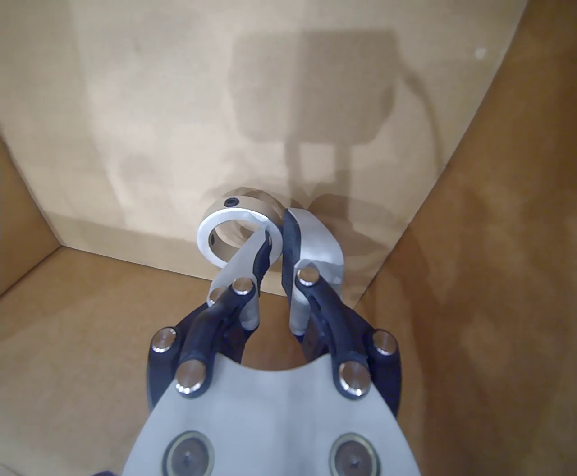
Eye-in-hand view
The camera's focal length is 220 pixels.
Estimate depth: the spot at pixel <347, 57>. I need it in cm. roughly 8.6 centimeters
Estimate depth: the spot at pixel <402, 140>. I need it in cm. roughly 10.1 centimeters
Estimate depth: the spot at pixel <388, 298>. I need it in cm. roughly 13.6 centimeters
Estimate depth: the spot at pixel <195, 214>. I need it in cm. roughly 14.9 centimeters
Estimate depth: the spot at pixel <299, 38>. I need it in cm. roughly 8.4 centimeters
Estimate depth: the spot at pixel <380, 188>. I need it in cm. roughly 11.7 centimeters
